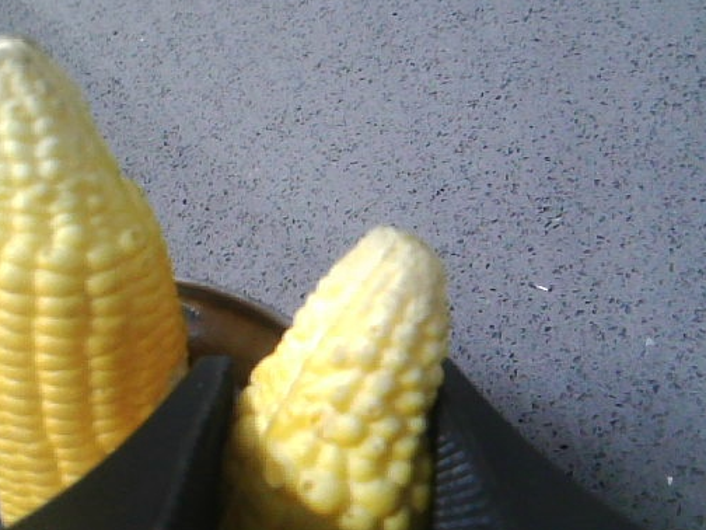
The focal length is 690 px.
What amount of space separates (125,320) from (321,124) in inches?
10.68

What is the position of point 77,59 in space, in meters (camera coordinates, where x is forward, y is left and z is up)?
(0.470, 0.190, 0.142)

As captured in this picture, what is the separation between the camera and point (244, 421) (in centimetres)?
10.9

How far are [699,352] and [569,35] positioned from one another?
7.02 inches

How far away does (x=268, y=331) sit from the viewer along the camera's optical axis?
0.573 ft

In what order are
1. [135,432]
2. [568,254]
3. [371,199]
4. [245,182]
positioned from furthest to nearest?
[245,182] → [371,199] → [568,254] → [135,432]

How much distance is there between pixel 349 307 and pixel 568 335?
0.202 metres

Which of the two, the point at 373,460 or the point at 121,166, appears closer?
the point at 373,460

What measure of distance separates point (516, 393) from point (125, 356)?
7.45 inches

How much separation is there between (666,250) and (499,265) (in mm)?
67

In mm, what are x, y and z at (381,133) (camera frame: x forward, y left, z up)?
(365, -15, 69)

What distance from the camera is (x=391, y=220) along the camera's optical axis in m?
0.338

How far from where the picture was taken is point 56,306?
11.7cm

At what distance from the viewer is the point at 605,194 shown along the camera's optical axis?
1.027 ft

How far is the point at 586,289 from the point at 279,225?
15.1 cm

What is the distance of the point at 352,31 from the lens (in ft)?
1.342

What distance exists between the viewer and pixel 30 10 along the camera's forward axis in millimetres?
520

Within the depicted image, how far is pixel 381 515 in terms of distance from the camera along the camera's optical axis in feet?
0.340

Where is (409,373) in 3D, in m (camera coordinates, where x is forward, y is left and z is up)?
(0.103, -0.008, -0.016)

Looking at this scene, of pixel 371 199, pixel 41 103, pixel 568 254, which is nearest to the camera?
pixel 41 103

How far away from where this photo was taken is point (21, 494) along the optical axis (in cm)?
14.4

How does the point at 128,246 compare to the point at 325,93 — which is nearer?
the point at 128,246

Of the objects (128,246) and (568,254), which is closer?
(128,246)
